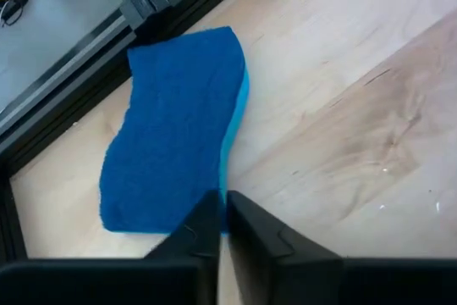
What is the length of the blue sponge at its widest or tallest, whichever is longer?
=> about 10.3 centimetres
